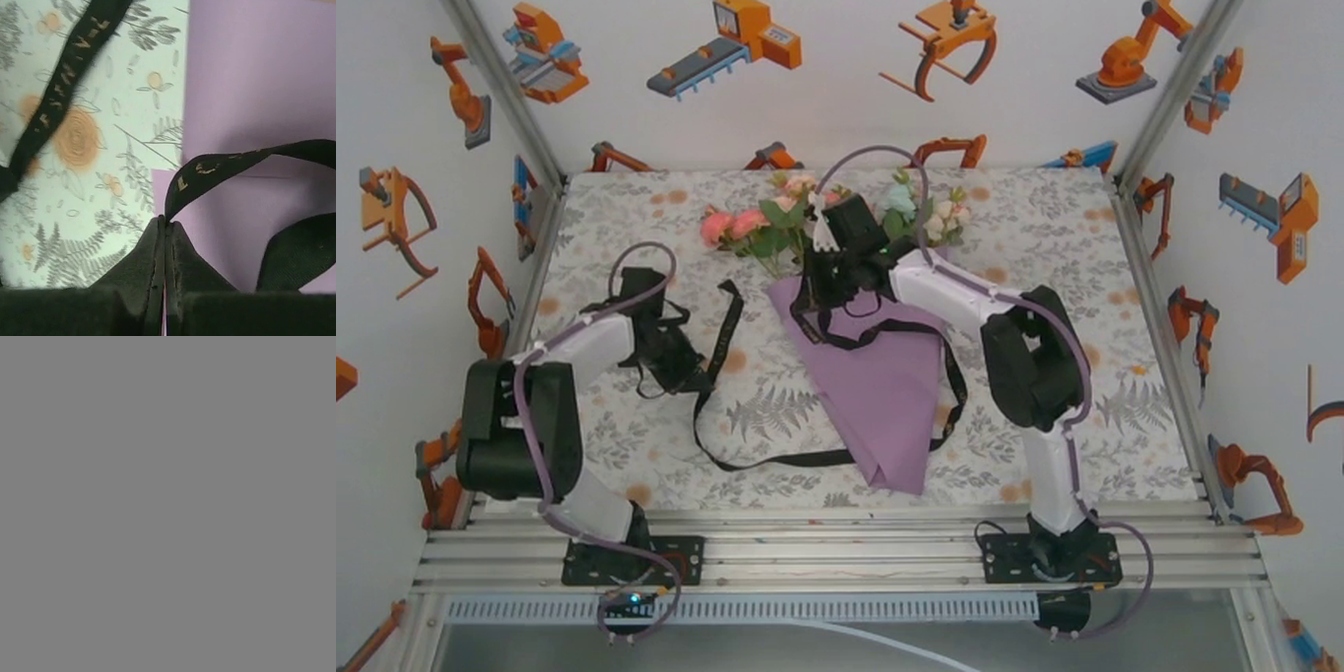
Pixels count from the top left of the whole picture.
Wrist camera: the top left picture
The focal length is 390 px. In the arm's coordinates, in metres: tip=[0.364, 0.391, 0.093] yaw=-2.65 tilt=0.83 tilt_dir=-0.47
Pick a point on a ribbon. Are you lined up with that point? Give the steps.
Ribbon: at (79, 66)
Spot straight below the gripper: (231, 193)
Gap right in the image ≈ -0.113 m
Gap up in the image ≈ 0.066 m
Image right, in the arm's axes = (cos(yaw), sin(yaw)) = (cos(-2.65), sin(-2.65)) = (-0.882, -0.472)
Image up, in the arm's axes = (-sin(yaw), cos(yaw)) = (0.472, -0.882)
Move = gap right × image right + gap up × image up = -0.113 × (-0.882, -0.472) + 0.066 × (0.472, -0.882) = (0.131, -0.005) m
Goal = tip + move = (0.364, 0.391) + (0.131, -0.005) = (0.495, 0.386) m
Length of the move = √(0.131² + (-0.005)²) = 0.131 m
Lined up (within 0.02 m)? 0.131 ≥ 0.02, so no
